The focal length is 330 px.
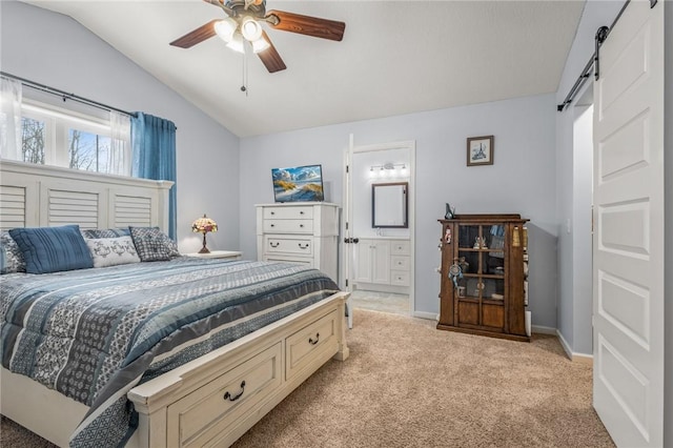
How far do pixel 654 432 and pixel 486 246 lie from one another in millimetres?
2046

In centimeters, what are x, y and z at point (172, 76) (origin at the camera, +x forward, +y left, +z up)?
(372, 186, 168)

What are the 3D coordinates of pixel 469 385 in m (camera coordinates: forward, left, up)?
(2.16, -0.88, -1.07)

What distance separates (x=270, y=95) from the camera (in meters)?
3.82

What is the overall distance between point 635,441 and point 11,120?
4.43 meters

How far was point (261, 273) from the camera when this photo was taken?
215 cm

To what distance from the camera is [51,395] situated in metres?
1.43

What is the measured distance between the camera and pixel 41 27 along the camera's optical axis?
2871mm

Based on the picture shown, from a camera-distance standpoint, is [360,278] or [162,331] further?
[360,278]

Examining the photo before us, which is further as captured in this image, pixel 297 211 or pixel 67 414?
pixel 297 211

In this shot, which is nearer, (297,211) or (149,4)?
(149,4)

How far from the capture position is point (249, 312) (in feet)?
5.50

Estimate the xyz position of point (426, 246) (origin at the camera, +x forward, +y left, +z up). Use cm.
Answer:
(376, -103, -26)

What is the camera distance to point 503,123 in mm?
3434

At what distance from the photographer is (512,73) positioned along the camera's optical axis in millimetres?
3043

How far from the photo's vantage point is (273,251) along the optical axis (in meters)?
4.22

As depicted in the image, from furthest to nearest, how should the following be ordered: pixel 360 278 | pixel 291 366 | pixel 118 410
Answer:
pixel 360 278 > pixel 291 366 > pixel 118 410

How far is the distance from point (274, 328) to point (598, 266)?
183 cm

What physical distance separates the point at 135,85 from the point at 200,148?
988mm

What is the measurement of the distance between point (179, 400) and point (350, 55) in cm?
300

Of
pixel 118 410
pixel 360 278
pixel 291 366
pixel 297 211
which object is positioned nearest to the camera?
pixel 118 410

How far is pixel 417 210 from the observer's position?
3807mm

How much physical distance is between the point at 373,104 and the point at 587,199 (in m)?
2.28
